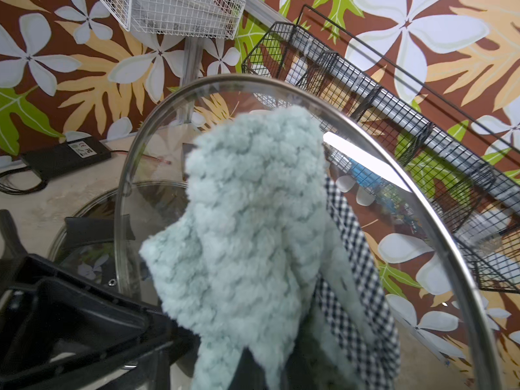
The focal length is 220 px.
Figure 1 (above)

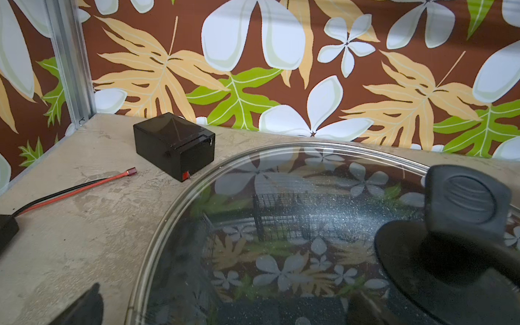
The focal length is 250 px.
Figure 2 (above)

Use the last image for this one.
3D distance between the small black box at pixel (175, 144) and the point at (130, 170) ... 7.0 centimetres
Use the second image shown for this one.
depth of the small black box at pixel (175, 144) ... 31.1 centimetres
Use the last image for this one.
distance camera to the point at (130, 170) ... 31.2 centimetres
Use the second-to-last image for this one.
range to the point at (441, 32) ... 35.7 centimetres
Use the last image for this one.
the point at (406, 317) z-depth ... 13.3 centimetres
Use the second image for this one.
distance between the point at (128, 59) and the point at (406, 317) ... 51.1 centimetres
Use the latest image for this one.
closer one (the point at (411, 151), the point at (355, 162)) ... The point at (355, 162)
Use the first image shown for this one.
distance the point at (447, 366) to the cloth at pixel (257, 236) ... 81.7 centimetres
